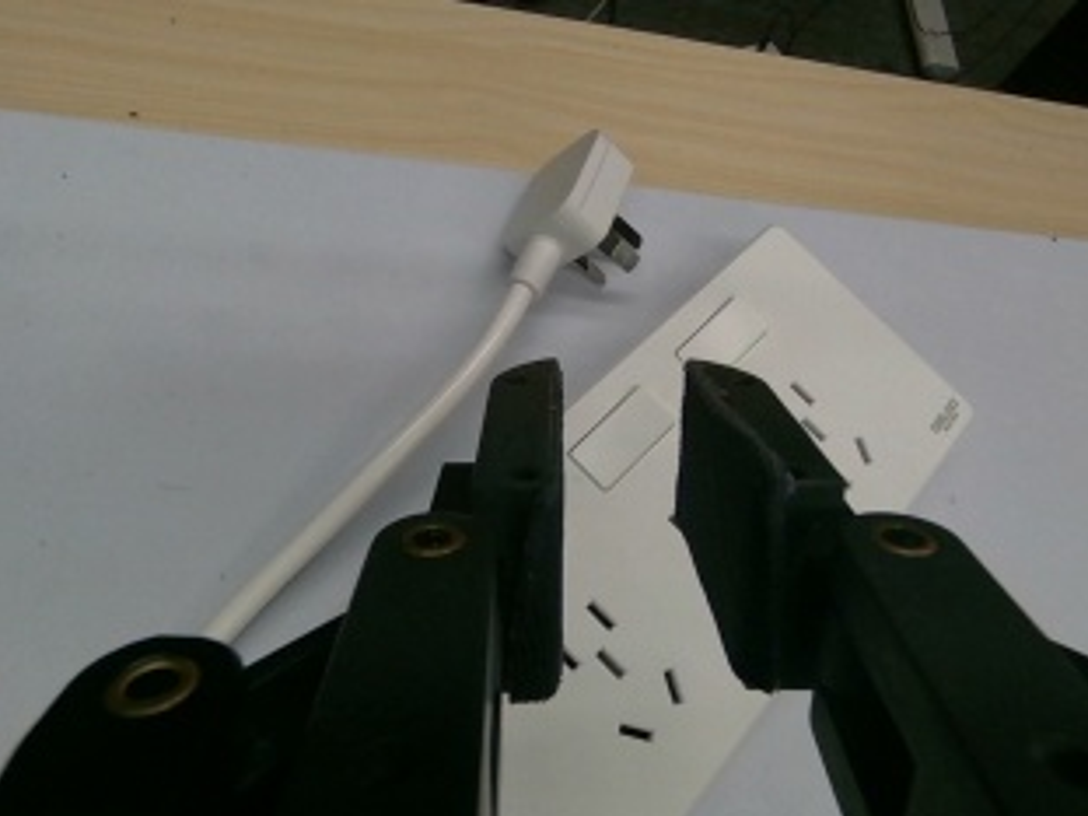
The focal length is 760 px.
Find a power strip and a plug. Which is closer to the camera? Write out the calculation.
Power strip: pixel (613, 751), depth: about 16.8 cm
Plug: pixel (568, 225), depth: about 21.0 cm
Comparison: 16.8 < 21.0
Closer to the camera: power strip
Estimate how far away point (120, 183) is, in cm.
21.6
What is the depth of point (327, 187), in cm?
23.2
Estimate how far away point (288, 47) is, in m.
0.274
